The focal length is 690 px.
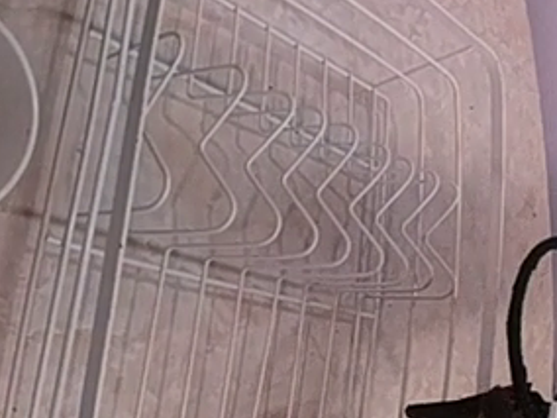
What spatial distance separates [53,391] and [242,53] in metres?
0.250

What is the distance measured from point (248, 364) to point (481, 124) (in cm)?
40.7

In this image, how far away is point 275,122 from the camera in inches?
18.73

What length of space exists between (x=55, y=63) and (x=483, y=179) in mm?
490

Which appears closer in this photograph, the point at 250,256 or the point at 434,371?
the point at 250,256

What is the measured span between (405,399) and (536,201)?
35.9cm

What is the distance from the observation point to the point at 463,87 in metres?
0.696

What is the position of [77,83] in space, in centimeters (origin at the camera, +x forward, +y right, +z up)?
(36.1, -10.9, 6.8)

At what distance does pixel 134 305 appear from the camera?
0.379m

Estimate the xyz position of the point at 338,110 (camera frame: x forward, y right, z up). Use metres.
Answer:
(0.532, 0.047, 0.075)

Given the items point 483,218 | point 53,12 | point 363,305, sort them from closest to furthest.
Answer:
point 53,12 < point 363,305 < point 483,218

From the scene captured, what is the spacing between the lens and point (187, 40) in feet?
1.386

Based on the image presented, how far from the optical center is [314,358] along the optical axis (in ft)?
1.598

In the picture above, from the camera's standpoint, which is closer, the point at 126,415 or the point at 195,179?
the point at 126,415

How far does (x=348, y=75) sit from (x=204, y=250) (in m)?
0.206

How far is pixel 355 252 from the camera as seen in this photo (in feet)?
1.746

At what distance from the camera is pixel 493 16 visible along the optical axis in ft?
2.565

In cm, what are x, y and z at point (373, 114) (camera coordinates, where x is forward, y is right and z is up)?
(56.7, 7.9, 7.6)

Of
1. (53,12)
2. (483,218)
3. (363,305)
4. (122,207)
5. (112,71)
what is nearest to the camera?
(122,207)

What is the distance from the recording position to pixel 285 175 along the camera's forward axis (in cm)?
47.3

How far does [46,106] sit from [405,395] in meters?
0.386

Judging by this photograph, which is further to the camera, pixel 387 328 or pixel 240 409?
pixel 387 328

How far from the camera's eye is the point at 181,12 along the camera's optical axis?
1.380 feet
